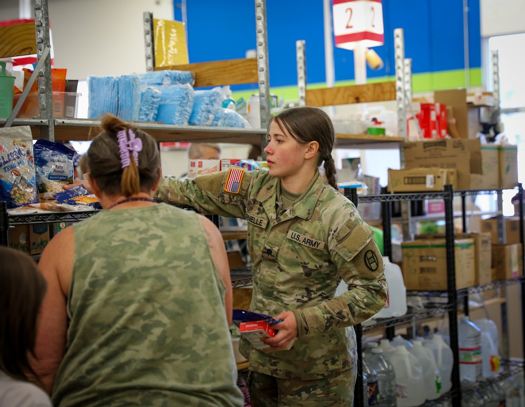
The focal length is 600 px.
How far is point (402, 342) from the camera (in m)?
3.80
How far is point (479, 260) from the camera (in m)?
4.12
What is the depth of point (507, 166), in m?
4.53
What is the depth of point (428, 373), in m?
3.71
